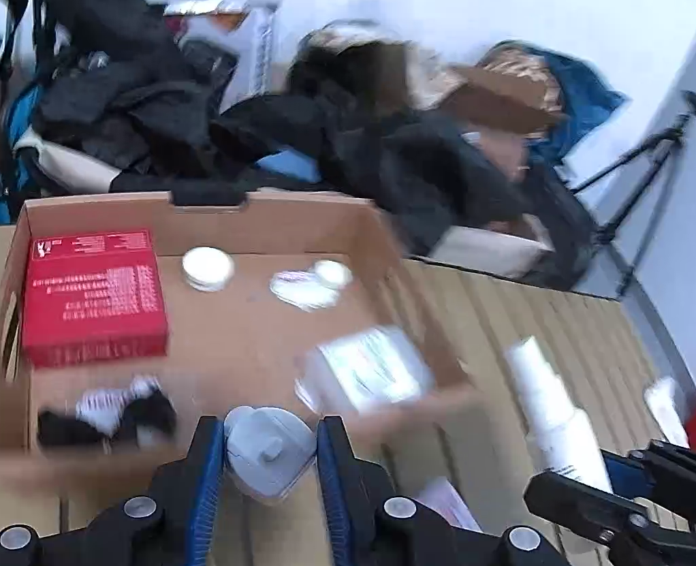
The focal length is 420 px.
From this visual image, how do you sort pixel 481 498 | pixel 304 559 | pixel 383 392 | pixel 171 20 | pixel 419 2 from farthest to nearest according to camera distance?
1. pixel 419 2
2. pixel 171 20
3. pixel 481 498
4. pixel 383 392
5. pixel 304 559

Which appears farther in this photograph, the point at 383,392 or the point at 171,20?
the point at 171,20

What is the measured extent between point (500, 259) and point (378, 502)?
549 millimetres

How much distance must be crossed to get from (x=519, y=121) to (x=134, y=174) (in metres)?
0.55

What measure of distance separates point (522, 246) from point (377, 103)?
12.72 inches

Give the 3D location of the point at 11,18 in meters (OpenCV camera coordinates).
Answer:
(-0.519, -0.474, 0.424)

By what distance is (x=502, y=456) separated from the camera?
1.144 feet

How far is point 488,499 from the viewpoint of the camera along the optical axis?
31.2 centimetres

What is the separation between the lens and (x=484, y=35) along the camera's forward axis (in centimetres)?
80.2

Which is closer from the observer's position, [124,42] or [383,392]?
[383,392]

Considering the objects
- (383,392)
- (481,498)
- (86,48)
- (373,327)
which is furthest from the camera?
(86,48)

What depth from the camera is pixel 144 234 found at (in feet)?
1.00

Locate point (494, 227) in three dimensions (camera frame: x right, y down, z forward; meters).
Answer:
(0.224, -0.086, 0.608)

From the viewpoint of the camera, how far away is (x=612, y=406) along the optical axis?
47.6 cm

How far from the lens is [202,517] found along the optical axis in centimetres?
7.6

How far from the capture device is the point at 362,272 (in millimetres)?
413

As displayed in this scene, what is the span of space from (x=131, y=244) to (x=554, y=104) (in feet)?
3.01

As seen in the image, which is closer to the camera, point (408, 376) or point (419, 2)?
point (408, 376)

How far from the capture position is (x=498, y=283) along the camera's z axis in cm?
53.3

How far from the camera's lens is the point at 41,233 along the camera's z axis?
0.26 metres

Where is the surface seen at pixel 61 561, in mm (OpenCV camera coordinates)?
(-52, 53, 53)

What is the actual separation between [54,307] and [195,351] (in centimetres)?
11.1

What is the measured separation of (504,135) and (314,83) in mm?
330
